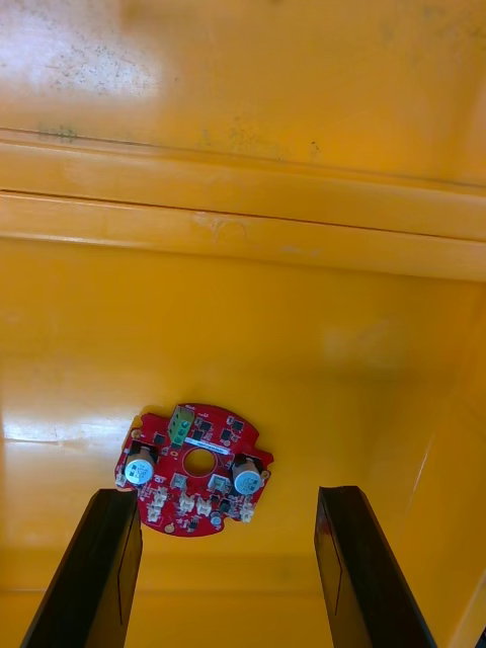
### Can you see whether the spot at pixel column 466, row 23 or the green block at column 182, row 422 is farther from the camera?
The green block at column 182, row 422

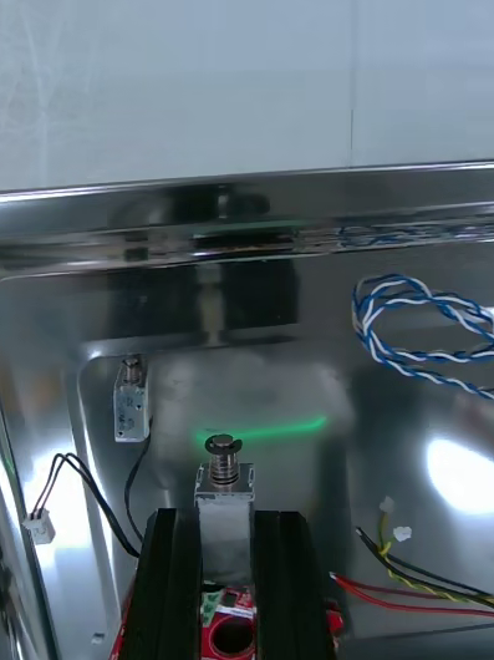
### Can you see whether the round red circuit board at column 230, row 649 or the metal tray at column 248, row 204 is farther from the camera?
The round red circuit board

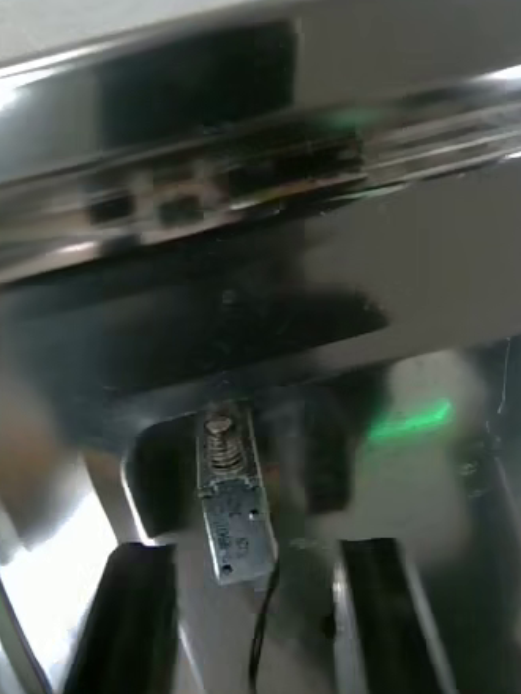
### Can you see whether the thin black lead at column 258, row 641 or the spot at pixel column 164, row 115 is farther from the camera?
The thin black lead at column 258, row 641

